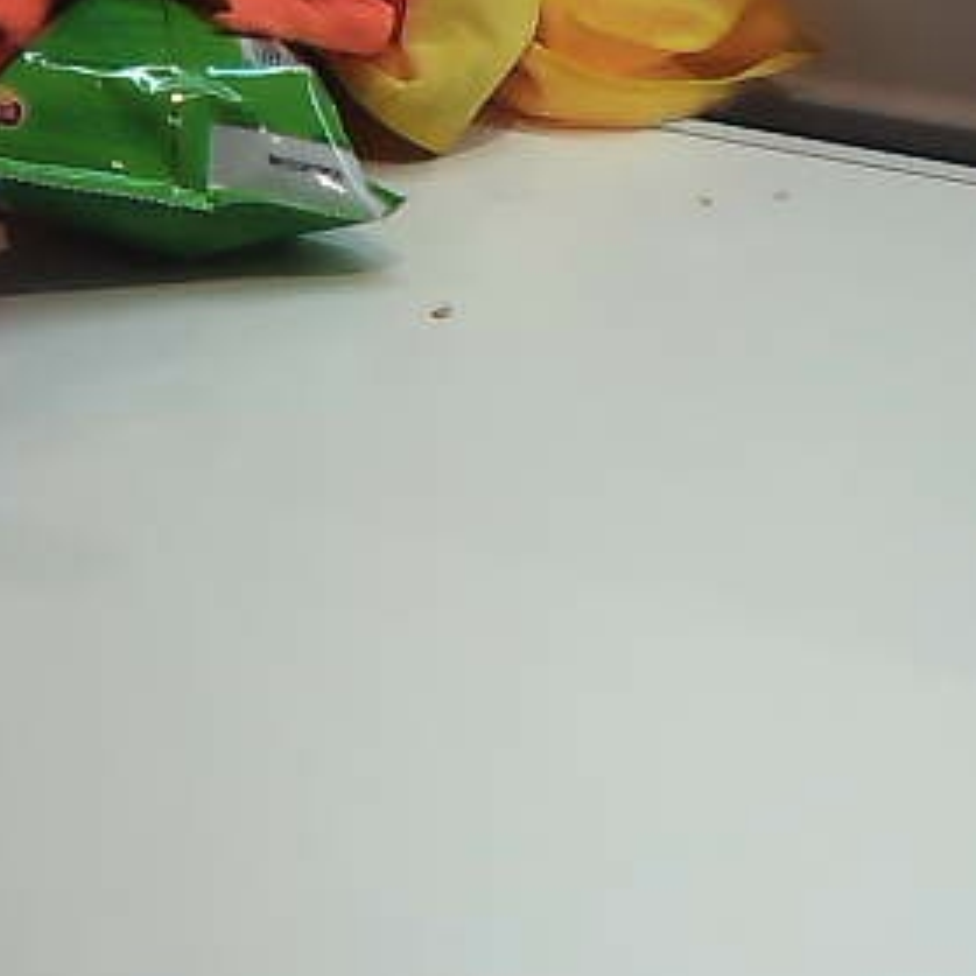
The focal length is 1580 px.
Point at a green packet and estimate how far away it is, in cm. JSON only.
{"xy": [180, 138], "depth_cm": 48.2}
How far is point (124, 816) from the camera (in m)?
0.304
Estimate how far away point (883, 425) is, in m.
0.453
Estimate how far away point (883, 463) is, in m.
0.436
